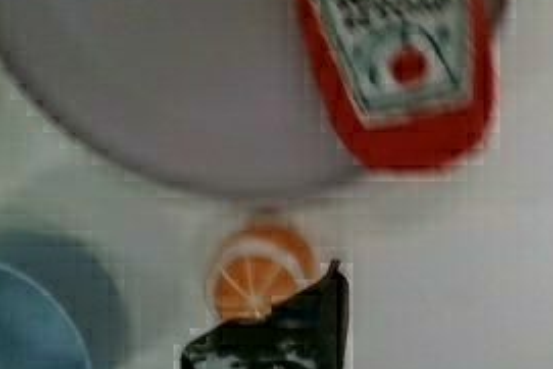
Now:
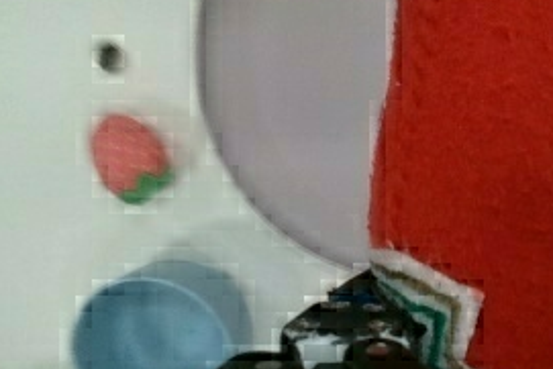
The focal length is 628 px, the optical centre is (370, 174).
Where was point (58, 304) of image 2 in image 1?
out of view
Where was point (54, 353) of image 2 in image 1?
out of view
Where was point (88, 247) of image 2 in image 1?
out of view
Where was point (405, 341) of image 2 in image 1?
on the gripper
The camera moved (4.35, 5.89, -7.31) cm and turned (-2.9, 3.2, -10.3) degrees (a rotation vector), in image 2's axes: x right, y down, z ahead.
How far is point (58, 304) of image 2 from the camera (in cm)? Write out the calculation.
Match in image 1: out of view, so can't triangulate
Depth: about 39.3 cm
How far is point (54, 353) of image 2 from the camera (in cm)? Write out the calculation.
Match in image 1: out of view, so can't triangulate
Depth: about 39.9 cm
